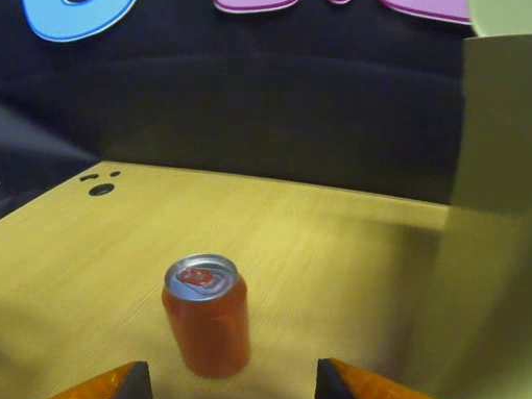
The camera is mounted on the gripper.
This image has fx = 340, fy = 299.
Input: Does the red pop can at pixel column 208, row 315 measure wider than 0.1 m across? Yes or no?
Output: no
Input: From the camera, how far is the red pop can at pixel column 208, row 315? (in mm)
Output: ~215 mm
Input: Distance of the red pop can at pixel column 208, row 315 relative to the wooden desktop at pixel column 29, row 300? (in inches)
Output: ~11.4 in
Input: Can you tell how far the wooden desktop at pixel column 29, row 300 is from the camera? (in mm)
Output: ~371 mm
